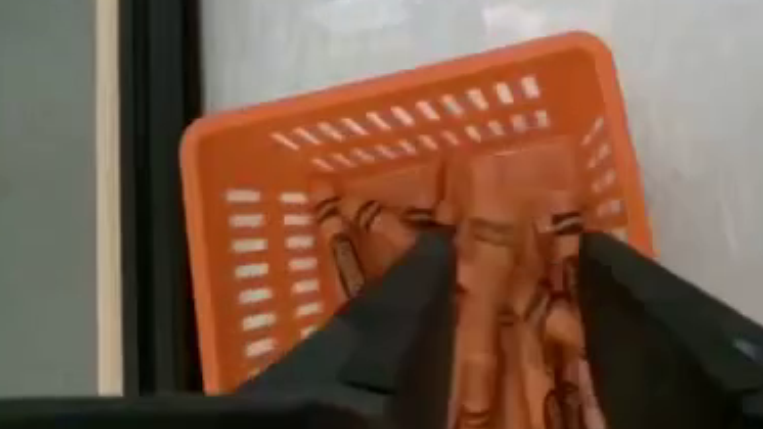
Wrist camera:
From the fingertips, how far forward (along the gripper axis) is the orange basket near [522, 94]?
About 75 mm.

